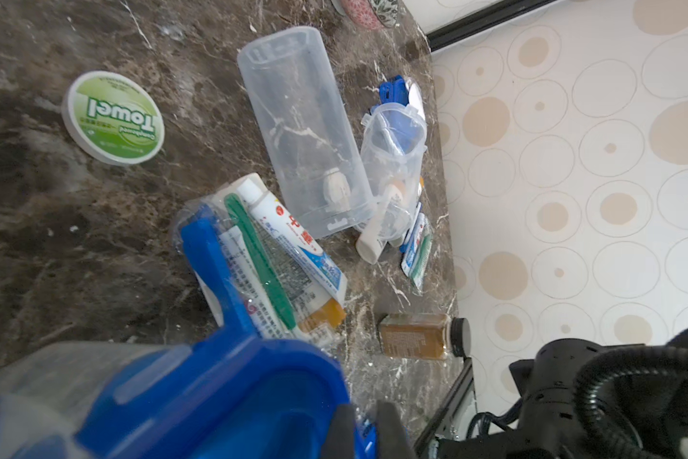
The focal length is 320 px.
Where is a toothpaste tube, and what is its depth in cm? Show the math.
Position in the image: (269, 212)
Edges: (241, 181), (345, 298)
Size in pixels = √((345 − 241)² + (298 − 181)²) = 157 px
Physical size ≈ 10.5 cm
Distance from the camera = focal length × physical size ÷ size in pixels = 320 × 10.5 ÷ 157 = 21.4 cm
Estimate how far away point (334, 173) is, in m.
0.262
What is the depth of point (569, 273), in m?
0.685
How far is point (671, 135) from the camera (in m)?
0.601
